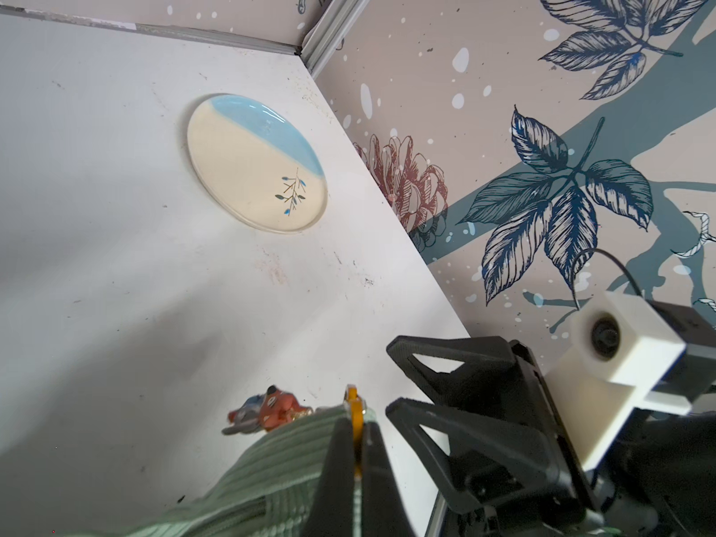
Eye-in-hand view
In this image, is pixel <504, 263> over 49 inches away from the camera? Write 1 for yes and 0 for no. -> 0
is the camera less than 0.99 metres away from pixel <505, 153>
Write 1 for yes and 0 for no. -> 1
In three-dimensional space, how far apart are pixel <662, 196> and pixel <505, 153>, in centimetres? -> 24
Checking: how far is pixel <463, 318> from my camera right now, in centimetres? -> 74
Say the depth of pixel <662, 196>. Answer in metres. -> 0.47
